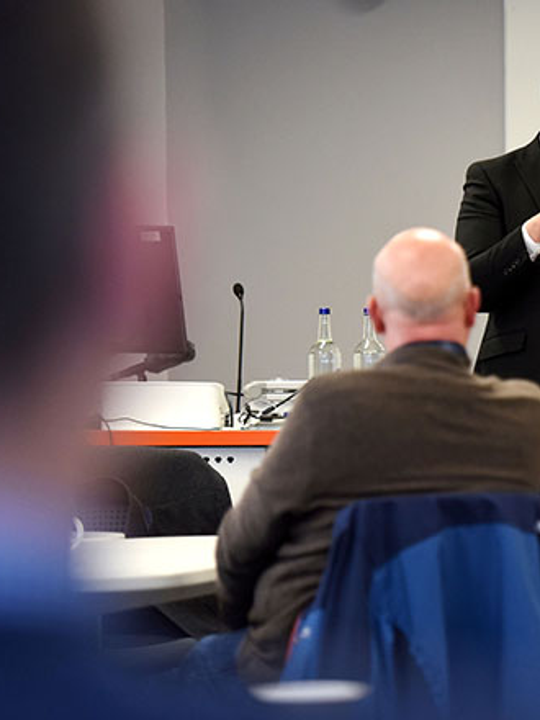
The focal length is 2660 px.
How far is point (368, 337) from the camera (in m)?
9.81
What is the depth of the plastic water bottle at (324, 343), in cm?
992.2
